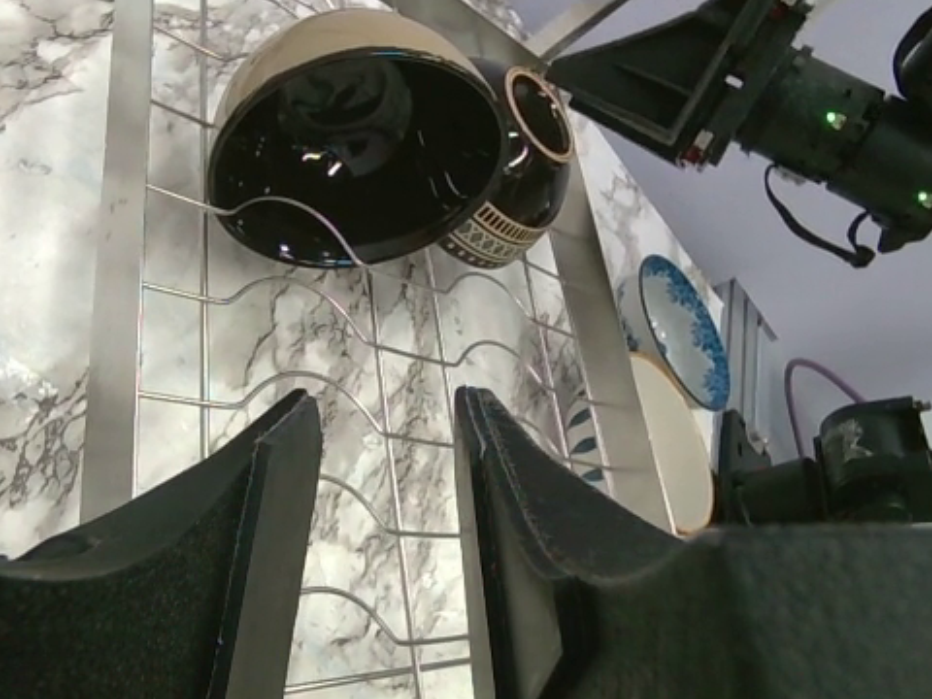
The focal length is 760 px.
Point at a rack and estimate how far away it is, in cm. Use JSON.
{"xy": [206, 329], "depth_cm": 31.3}
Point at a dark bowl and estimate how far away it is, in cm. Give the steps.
Pixel: (358, 119)
Endpoints: (216, 138), (503, 138)
Span in the image = 503 - 216 = 287 px
Actual span ≈ 10.5 cm
Depth = focal length × actual span / span in the image = 760 × 10.5 / 287 = 27.8 cm
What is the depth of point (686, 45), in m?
0.382
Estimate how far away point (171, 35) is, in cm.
36.8
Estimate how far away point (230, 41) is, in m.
0.398
